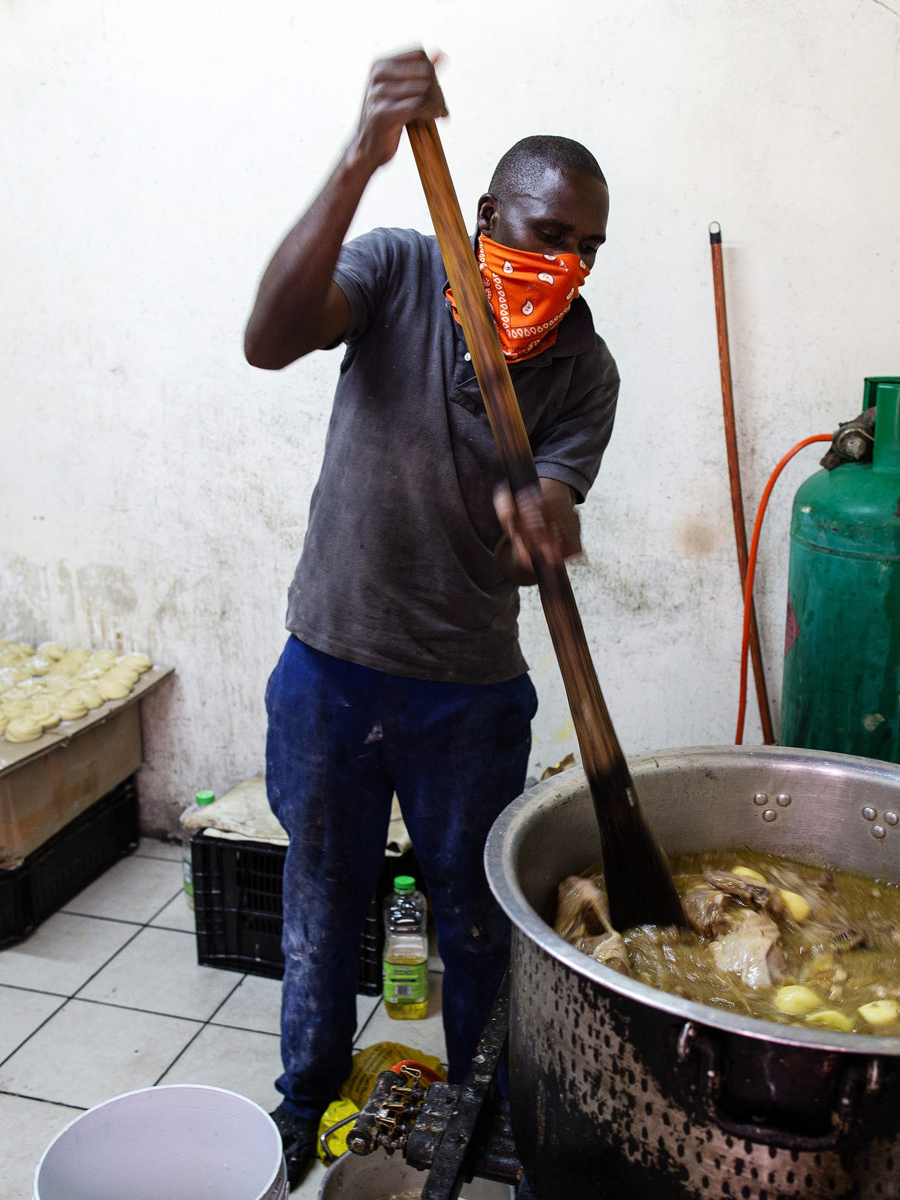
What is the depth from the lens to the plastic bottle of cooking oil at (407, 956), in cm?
263.9
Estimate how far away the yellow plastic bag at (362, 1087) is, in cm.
232.0
